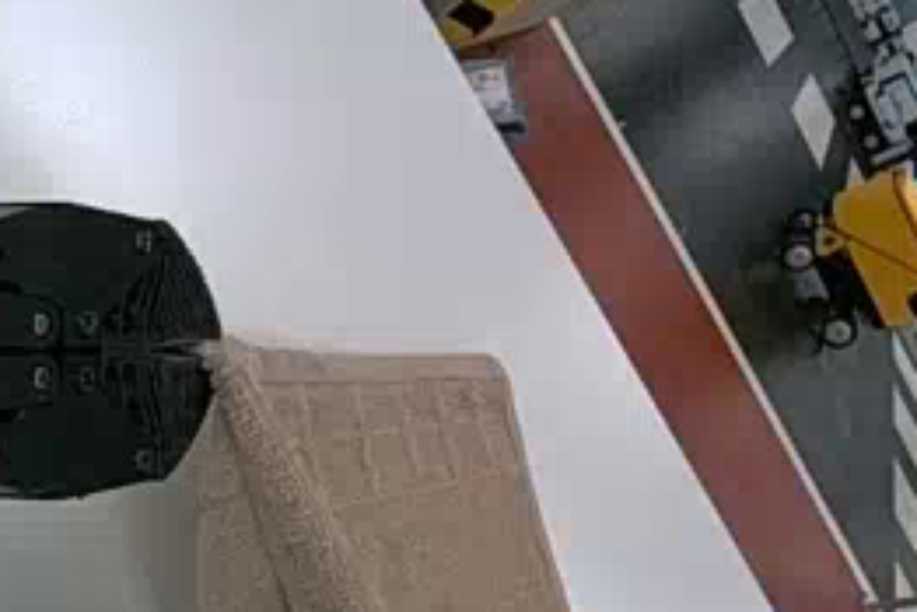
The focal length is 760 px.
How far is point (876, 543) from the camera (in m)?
3.872
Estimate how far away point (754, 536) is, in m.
2.802
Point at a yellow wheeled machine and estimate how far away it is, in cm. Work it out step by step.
Pixel: (873, 264)
Endpoints: (846, 191), (902, 326)
Apparent size = √((902 − 846)² + (326 − 191)²) = 146 px
True size ≈ 79.2 cm
Distance = focal length × true size ÷ apparent size = 760 × 79.2 ÷ 146 = 412.3 cm
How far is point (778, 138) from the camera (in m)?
5.432
